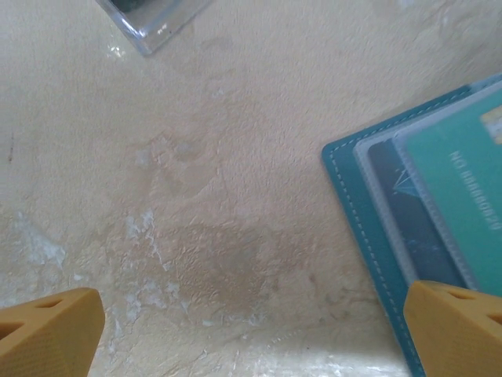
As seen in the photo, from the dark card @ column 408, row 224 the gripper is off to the left.
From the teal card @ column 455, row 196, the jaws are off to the left as seen in the photo.
